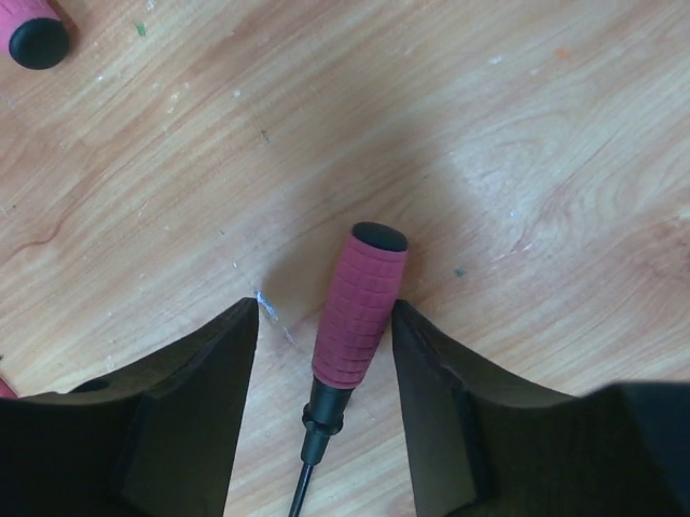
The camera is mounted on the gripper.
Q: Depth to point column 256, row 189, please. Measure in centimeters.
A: about 14.7 cm
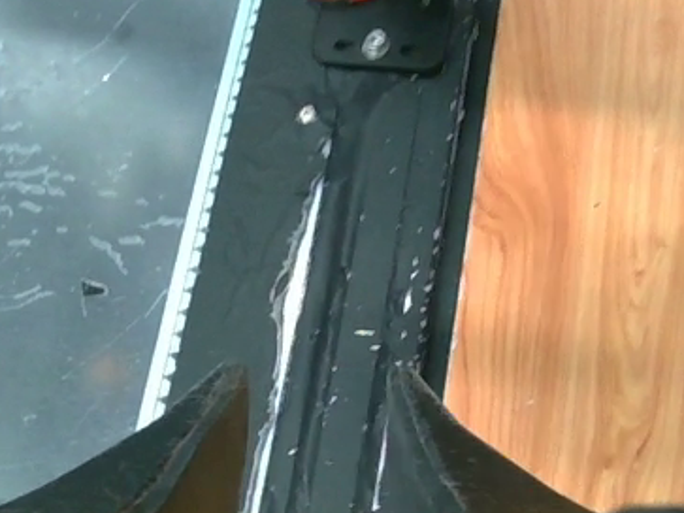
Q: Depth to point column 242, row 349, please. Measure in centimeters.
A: about 35.1 cm
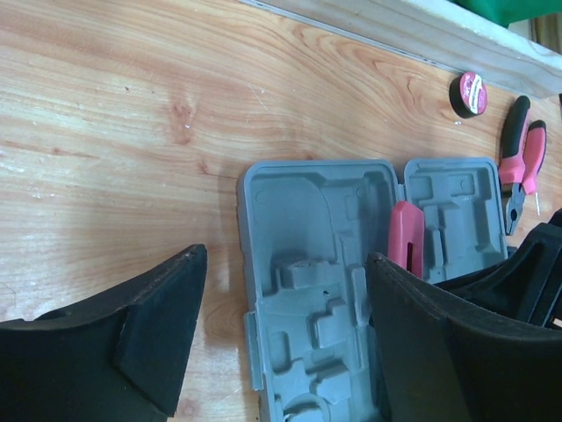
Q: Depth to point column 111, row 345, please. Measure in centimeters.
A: about 7.2 cm
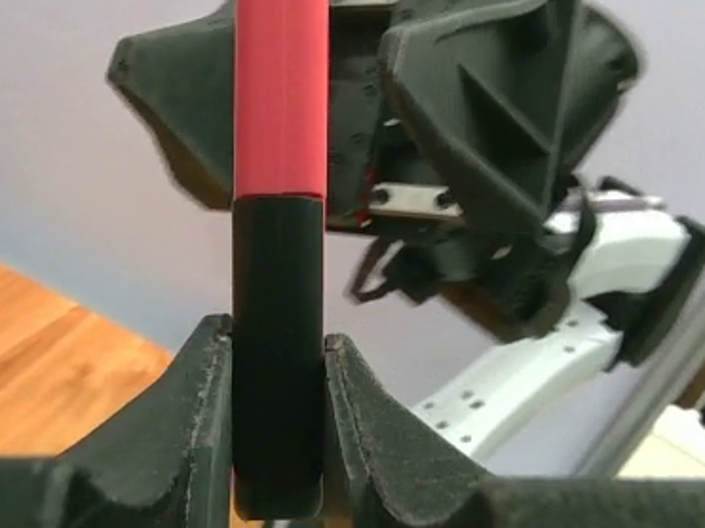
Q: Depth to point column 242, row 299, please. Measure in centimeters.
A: about 12.2 cm
